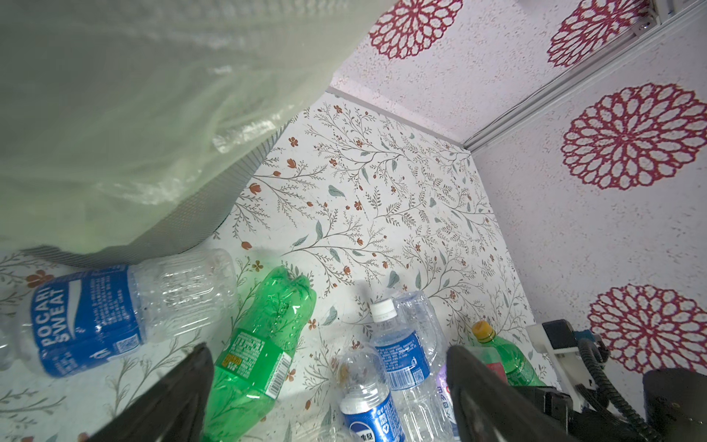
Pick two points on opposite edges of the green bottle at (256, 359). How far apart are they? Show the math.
Real size ≈ 5.4 cm
Edge pixels: (227, 346), (287, 373)
Apparent size = √((287 − 227)² + (373 − 346)²) = 66 px
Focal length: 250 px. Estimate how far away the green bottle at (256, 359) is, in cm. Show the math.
Distance = focal length × real size / apparent size = 250 × 5.4 / 66 = 20.5 cm
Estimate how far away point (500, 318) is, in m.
0.49
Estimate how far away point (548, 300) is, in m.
0.60
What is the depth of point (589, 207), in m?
0.56
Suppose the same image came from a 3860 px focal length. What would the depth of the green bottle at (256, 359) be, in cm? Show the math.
Distance = focal length × real size / apparent size = 3860 × 5.4 / 66 = 315.8 cm
